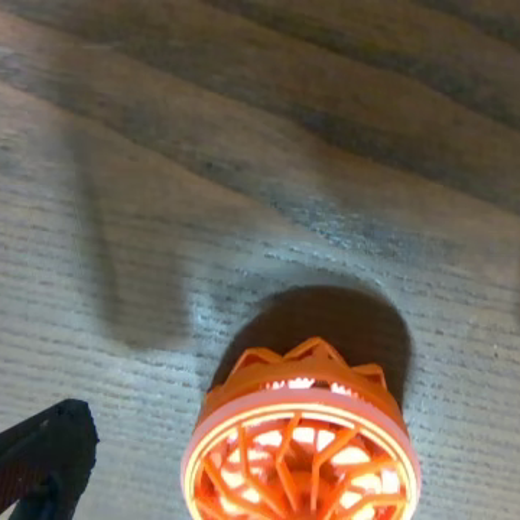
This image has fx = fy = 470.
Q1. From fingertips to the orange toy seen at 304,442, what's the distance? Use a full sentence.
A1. The gap from the gripper tips to the orange toy seen at 304,442 is around 0.3 centimetres.

